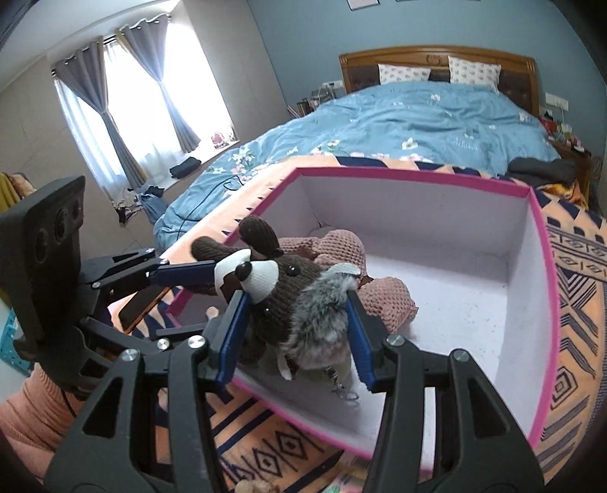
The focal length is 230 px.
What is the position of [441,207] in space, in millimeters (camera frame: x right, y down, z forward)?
(160, -33, 216)

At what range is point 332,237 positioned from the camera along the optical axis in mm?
223

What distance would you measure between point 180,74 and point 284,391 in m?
2.78

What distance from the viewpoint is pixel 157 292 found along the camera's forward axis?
1.220ft

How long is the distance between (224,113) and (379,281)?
2.70 m

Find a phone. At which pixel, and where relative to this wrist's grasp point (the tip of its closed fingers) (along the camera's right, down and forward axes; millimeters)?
[140,307], offset (-286, 93, 223)

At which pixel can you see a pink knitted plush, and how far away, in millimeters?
(345, 246), 217 millimeters

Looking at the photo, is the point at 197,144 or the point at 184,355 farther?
the point at 197,144

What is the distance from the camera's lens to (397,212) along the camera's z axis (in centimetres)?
25.8

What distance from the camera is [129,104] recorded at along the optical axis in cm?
159.9

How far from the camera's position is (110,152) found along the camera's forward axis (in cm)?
162.3

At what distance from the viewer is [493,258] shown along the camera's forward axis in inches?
8.04

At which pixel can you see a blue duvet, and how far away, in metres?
(417, 125), 0.719 metres

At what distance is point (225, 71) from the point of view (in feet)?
6.69

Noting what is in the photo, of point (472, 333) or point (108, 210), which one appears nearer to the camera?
point (472, 333)

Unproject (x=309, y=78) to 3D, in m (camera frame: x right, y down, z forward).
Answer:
(0.173, -1.803, 2.188)

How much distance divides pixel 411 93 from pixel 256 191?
130.4 cm

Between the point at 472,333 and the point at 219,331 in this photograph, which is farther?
the point at 472,333

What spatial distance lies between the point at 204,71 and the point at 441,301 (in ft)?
9.28

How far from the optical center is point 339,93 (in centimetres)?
200.6

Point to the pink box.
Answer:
(539, 288)
